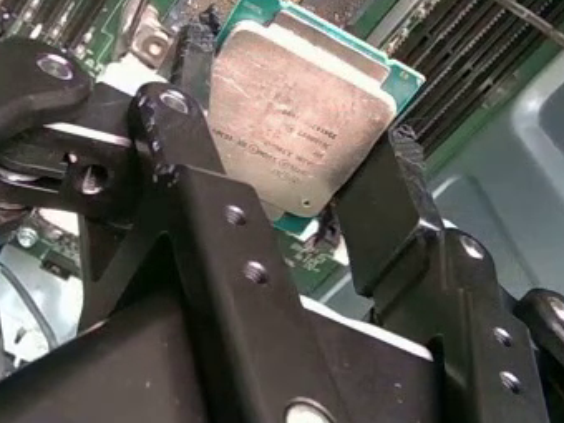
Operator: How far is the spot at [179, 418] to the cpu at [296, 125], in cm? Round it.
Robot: 9 cm
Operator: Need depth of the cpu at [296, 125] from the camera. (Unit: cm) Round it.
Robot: 14 cm
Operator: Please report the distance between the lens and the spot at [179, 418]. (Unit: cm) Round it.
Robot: 7 cm
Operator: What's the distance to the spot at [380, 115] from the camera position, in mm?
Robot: 142 mm
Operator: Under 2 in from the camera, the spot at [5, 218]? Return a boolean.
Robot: False
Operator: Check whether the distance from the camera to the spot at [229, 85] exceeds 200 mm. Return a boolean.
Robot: False
